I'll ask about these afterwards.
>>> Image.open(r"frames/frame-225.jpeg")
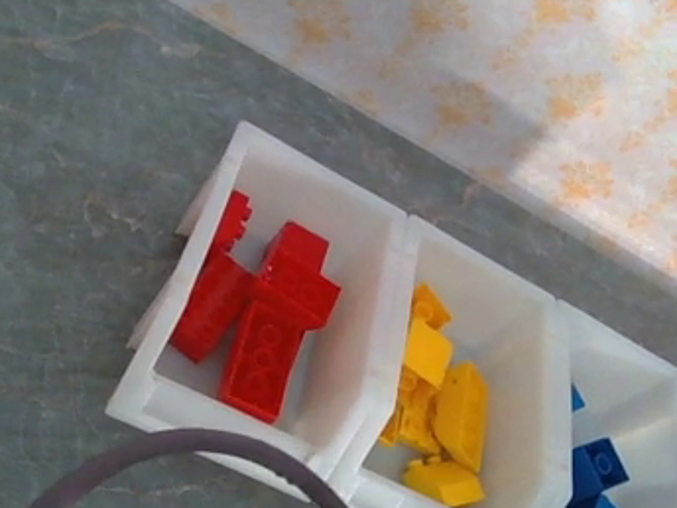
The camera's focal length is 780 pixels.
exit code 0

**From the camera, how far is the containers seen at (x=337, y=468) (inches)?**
about 15.9 inches

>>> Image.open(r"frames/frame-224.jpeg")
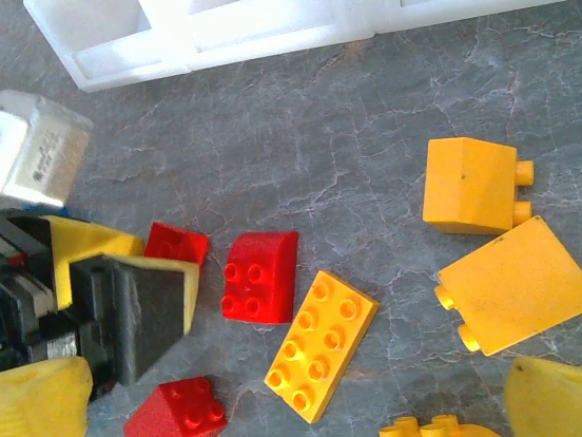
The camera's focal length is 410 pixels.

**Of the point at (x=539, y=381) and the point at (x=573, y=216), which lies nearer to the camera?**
the point at (x=539, y=381)

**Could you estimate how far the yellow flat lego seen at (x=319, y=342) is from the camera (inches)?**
about 7.5 inches

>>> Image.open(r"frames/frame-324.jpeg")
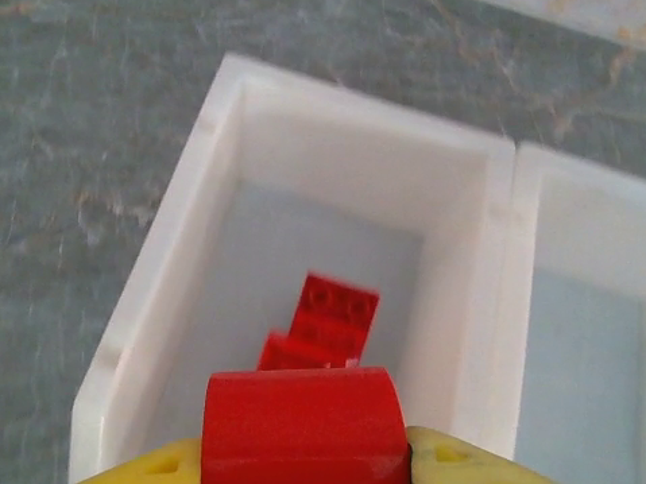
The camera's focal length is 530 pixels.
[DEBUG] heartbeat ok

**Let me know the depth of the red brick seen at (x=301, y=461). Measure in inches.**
about 3.0 inches

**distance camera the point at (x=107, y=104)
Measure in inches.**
about 11.0 inches

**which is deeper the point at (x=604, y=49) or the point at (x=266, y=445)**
the point at (x=604, y=49)

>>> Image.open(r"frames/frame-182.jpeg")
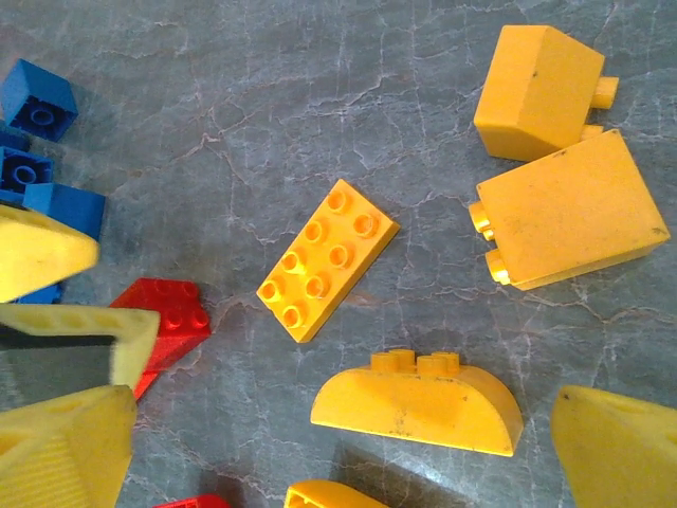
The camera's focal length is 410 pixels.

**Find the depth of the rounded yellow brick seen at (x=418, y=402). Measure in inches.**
about 4.8 inches

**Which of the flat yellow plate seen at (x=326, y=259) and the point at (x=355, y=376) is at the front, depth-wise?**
the point at (x=355, y=376)

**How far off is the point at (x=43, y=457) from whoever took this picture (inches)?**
about 2.6 inches

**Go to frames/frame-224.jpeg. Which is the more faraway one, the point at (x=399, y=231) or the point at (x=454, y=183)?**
the point at (x=399, y=231)

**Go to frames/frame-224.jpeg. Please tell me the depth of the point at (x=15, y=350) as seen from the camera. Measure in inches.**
about 6.5 inches

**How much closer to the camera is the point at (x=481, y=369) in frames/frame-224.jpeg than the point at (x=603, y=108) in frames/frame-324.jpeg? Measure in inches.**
7.1 inches

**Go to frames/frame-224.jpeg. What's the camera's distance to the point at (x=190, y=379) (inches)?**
about 9.0 inches

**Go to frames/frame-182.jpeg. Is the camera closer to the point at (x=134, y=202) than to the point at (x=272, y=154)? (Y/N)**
N

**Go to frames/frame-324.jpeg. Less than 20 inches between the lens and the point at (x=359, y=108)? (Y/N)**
Y

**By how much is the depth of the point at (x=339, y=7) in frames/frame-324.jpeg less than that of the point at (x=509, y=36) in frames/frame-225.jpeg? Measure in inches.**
11.2 inches

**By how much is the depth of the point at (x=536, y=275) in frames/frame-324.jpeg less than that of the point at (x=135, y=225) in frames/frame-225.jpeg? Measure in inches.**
7.9 inches

